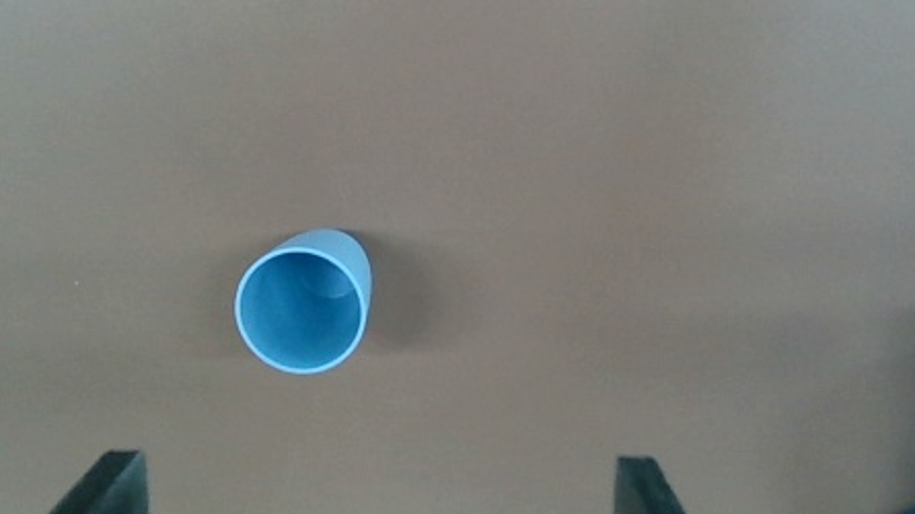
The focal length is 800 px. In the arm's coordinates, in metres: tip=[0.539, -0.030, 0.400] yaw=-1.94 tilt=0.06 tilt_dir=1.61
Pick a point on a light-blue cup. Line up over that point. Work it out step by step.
Light-blue cup: at (305, 295)
Where the gripper would land: (451, 191)
Gap right in the image ≈ -0.103 m
Gap up in the image ≈ -0.070 m
Image right, in the arm's axes = (cos(yaw), sin(yaw)) = (cos(-1.94), sin(-1.94)) = (-0.361, -0.933)
Image up, in the arm's axes = (-sin(yaw), cos(yaw)) = (0.933, -0.361)
Move = gap right × image right + gap up × image up = -0.103 × (-0.361, -0.933) + (-0.070) × (0.933, -0.361) = (-0.028, 0.121) m
New position = tip + move = (0.539, -0.030) + (-0.028, 0.121) = (0.511, 0.091) m
Distance to move = √((-0.028)² + 0.121²) = 0.124 m
Lined up already (within 0.02 m)? 0.124 ≥ 0.02, so no
